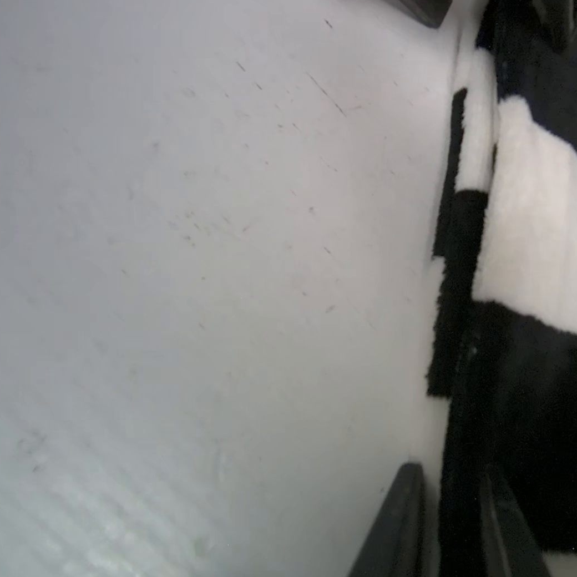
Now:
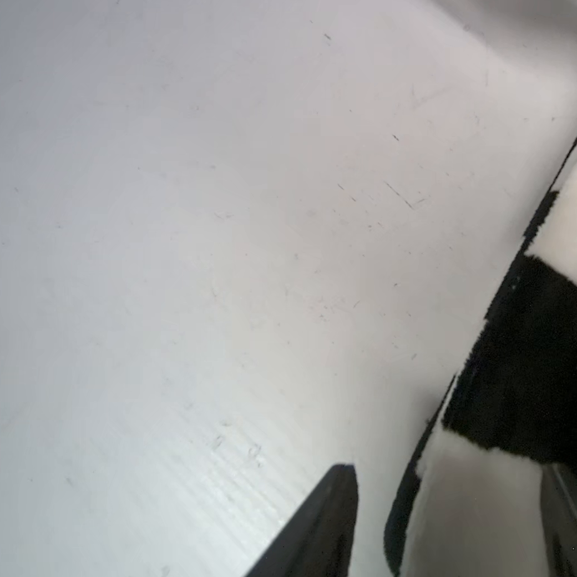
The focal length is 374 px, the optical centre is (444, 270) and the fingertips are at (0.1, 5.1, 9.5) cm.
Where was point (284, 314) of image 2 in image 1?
[124, 227]
